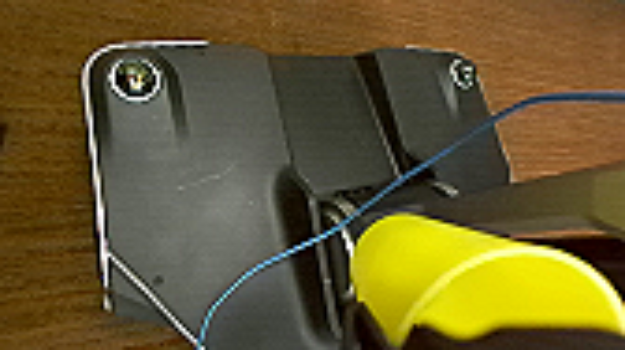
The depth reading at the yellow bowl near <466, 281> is 17cm.
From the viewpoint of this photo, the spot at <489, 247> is 13cm away.
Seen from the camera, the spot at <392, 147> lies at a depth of 55cm.
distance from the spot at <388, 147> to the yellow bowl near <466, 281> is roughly 40cm
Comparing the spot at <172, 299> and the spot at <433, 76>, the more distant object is the spot at <433, 76>.
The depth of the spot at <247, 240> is 40cm.
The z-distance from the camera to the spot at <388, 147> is 55cm.
